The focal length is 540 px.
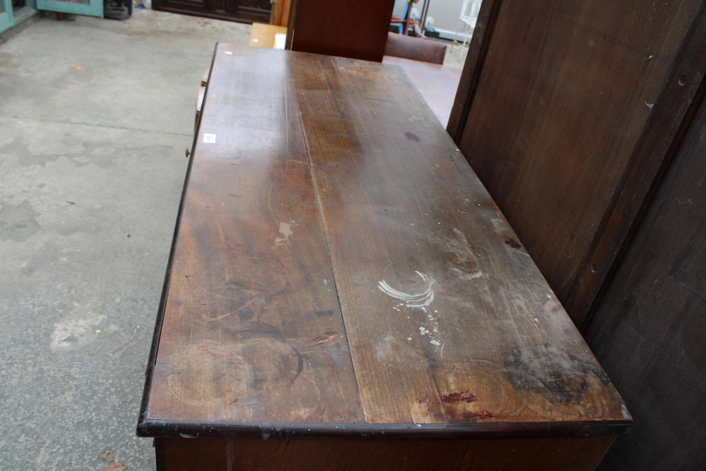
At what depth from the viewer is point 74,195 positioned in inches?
100

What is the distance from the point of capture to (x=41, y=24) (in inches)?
193

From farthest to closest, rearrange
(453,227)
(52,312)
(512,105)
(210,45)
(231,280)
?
(210,45)
(52,312)
(512,105)
(453,227)
(231,280)

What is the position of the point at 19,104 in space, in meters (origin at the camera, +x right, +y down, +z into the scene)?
(-2.06, -0.81, 3.32)

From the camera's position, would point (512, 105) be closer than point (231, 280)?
No

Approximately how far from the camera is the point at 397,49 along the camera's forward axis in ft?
12.9

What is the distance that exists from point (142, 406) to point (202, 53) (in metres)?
4.78

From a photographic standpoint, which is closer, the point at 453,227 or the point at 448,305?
the point at 448,305

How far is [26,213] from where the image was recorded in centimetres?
236

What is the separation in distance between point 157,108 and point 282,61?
1880mm

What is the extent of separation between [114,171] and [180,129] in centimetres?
73

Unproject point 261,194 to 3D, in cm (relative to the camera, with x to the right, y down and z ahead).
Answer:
(-21, -9, 125)

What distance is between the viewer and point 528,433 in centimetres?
82

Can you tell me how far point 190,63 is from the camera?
4.66m

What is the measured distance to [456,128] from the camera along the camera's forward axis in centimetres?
188

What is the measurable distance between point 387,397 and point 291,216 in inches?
20.3

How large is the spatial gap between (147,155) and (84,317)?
1388mm

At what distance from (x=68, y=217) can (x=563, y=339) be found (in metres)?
2.18

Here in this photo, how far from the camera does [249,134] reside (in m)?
1.49

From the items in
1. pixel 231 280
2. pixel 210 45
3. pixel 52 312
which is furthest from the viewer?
pixel 210 45

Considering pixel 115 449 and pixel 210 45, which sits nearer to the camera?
pixel 115 449

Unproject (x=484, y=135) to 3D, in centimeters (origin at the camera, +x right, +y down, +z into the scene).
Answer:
(41, -31, 168)

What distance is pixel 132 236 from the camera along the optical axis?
7.70 ft
